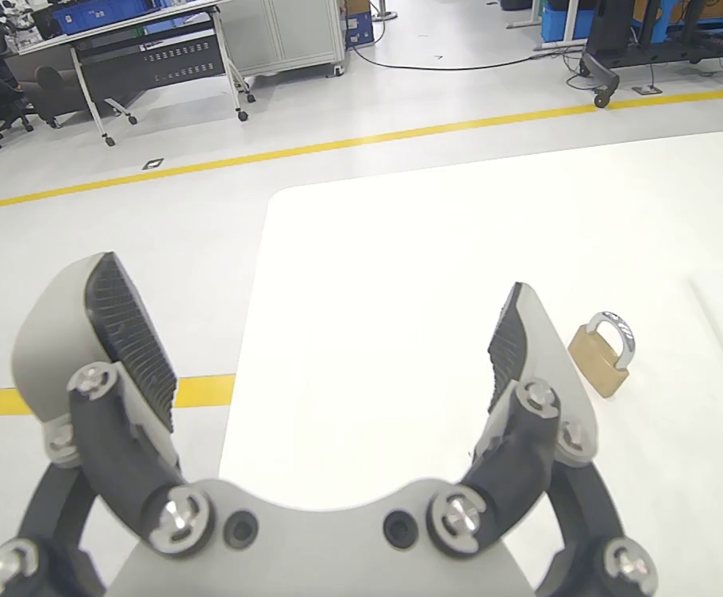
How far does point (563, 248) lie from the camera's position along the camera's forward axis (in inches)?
15.24

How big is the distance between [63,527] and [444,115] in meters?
2.392

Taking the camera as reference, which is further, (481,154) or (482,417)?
(481,154)

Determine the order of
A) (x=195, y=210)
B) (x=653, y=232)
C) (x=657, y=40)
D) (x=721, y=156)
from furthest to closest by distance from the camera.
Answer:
(x=657, y=40)
(x=195, y=210)
(x=721, y=156)
(x=653, y=232)

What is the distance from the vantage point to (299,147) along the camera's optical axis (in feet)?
6.835

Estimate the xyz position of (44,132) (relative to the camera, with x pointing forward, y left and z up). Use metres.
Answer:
(2.920, 2.776, 1.439)

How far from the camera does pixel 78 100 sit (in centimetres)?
263.9

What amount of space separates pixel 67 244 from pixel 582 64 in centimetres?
307.1

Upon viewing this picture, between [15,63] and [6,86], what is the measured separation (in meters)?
0.551

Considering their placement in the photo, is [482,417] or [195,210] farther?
[195,210]

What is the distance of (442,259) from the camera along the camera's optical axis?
0.396 metres

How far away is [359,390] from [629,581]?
25.5cm

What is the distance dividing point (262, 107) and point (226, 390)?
7.212 feet

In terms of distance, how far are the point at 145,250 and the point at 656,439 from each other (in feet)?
5.888

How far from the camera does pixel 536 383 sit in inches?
3.59

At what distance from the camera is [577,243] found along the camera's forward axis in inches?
15.36

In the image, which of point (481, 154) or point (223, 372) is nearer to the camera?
point (223, 372)

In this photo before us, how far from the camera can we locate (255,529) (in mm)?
62

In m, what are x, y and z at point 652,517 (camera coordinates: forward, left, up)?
(0.242, -0.178, -0.133)

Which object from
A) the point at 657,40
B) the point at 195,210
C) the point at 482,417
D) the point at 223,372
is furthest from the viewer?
the point at 657,40

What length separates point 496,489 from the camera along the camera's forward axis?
73 mm

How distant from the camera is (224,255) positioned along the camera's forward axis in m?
1.518

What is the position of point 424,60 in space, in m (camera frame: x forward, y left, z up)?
(2.771, -0.484, 1.804)
